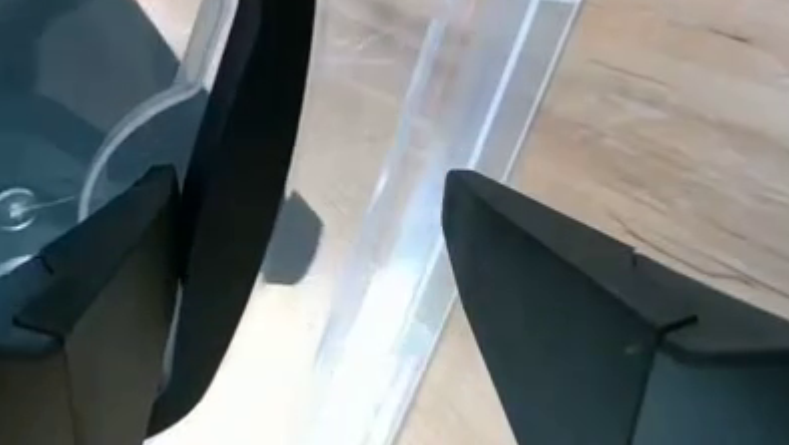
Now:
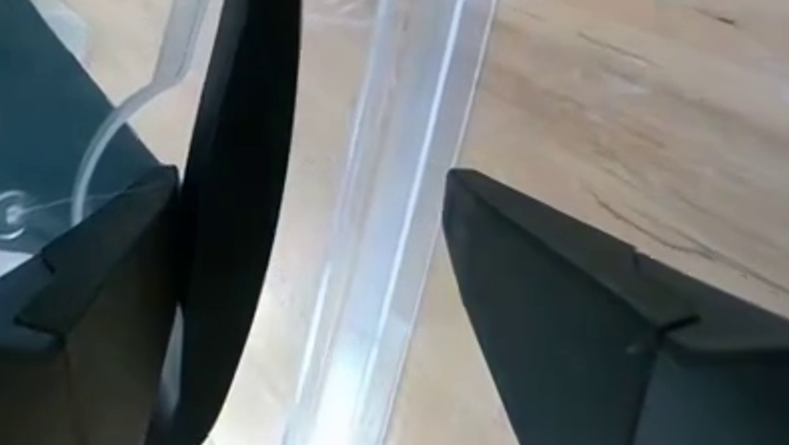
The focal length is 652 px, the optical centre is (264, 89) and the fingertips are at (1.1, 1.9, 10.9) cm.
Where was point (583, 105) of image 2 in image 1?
[602, 131]
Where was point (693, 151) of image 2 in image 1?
[719, 173]
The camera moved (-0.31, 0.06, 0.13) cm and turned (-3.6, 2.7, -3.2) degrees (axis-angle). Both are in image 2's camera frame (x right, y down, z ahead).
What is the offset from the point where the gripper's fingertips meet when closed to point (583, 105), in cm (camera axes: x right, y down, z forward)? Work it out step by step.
Match in image 1: (602, 131)
Lens distortion: small
With the camera's turn undone = (602, 131) rotated by (3.6, -2.7, 3.2) degrees = (561, 107)
Parallax in x = 561 - 583 = -22 px
Pixels from centre = 561 - 264 = 297 px
Depth = (focal length * move right - pixels from centre * move ahead) / parallax = (652 * (-0.31) - 297 * 0.13) / (-22) = (-202.12 - 38.61) / (-22) = -240.73 / (-22) = 10.9 cm
Right of the camera = (x - centre x) * depth / focal length = (583 - 264) * 10.9 / 652 = 5.3 cm
Down from the camera = (y - centre y) * depth / focal length = (105 - 89) * 10.9 / 652 = 0.3 cm
From the fingertips = (right, down, depth) - fingertips = (5.3, 0.3, 10.9) - (1.1, 1.9, 10.9) = (4.2, -1.6, 0.0) cm
Between the fingers? maybe
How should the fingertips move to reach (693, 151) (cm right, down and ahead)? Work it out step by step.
Match in image 1: (719, 173)
Lens distortion: small
With the camera's turn undone = (719, 173) rotated by (3.6, -2.7, 3.2) degrees = (668, 153)
Parallax in x = 668 - 693 = -25 px
Pixels from centre = 668 - 264 = 404 px
Depth = (focal length * move right - pixels from centre * move ahead) / parallax = (652 * (-0.31) - 404 * 0.13) / (-25) = (-202.12 - 52.52) / (-25) = -254.64 / (-25) = 10.2 cm
Right of the camera = (x - centre x) * depth / focal length = (693 - 264) * 10.2 / 652 = 6.7 cm
Down from the camera = (y - centre y) * depth / focal length = (151 - 89) * 10.2 / 652 = 1.0 cm
From the fingertips = (right, down, depth) - fingertips = (6.7, 1.0, 10.2) - (1.1, 1.9, 10.9) = (5.6, -0.9, -0.7) cm
Between the fingers? no
